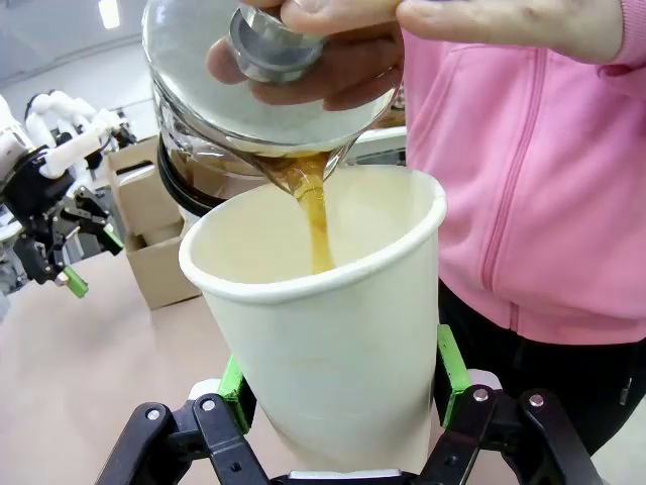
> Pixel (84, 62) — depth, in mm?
4543 mm
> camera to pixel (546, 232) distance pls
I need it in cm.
21.2 cm
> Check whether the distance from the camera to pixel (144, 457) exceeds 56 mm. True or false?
true
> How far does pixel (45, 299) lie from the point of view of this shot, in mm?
566 mm
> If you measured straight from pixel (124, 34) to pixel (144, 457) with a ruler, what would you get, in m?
6.389 m
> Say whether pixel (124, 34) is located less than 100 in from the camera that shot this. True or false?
false
